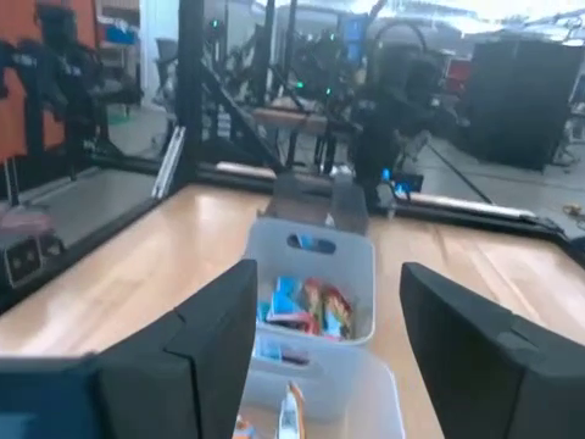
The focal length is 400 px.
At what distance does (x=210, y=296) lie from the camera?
0.082 meters

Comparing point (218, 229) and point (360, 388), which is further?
point (218, 229)

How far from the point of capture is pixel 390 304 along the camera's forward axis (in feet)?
1.540

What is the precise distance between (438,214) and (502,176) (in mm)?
4385

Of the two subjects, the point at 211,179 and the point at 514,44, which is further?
the point at 514,44

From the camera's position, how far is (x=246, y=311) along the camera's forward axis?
0.089 metres

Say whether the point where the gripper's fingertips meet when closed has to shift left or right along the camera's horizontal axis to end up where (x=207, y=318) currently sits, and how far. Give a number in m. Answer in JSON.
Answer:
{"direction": "left", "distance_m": 0.027}

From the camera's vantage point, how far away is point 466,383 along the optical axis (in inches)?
2.95

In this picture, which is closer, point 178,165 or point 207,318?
point 207,318

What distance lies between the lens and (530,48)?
15.076 ft

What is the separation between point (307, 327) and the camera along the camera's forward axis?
1.180 feet

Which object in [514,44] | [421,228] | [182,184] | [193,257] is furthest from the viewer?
[514,44]

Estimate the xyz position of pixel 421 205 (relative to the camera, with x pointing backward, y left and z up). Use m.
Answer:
(-0.788, -0.256, 0.028)

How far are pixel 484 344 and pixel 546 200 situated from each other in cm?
453.7

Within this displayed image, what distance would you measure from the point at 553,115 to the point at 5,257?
5.673 metres

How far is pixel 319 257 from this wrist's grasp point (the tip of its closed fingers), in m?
0.343

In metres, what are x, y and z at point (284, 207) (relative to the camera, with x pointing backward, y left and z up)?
(-0.640, 0.013, 0.019)

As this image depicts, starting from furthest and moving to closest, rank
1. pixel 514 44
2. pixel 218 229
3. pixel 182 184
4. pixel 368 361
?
pixel 514 44 → pixel 182 184 → pixel 218 229 → pixel 368 361

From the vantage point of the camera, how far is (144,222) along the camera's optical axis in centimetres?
60.0

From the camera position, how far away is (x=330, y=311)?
0.391 metres

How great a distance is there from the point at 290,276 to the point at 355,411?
0.204 metres

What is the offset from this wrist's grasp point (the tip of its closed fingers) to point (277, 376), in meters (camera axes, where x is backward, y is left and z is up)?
(-0.168, 0.022, -0.091)

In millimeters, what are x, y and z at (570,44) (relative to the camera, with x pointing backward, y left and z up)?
(-4467, -3188, 2002)

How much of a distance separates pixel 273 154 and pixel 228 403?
76.4 centimetres

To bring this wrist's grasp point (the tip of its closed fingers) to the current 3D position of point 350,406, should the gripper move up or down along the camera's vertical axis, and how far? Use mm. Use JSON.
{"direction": "down", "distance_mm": 114}

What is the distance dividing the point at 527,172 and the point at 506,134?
53.4 cm

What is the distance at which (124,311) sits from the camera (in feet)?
1.290
